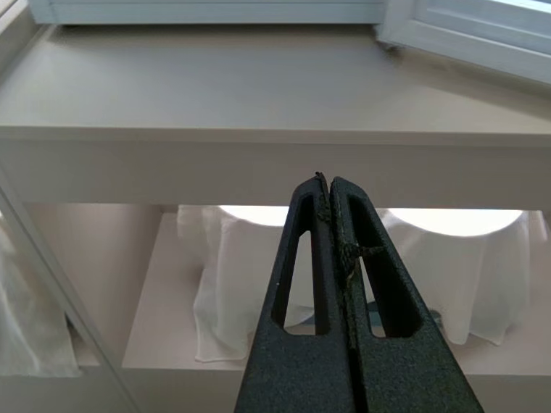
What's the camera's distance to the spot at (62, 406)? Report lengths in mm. 907 millimeters.
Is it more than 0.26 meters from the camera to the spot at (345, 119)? Yes.
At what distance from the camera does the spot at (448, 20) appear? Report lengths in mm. 414 millimeters.
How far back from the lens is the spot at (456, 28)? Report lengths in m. 0.415 meters.
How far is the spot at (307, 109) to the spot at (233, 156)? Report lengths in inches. 3.0 inches.
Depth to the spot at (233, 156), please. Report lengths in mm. 421 millimeters.
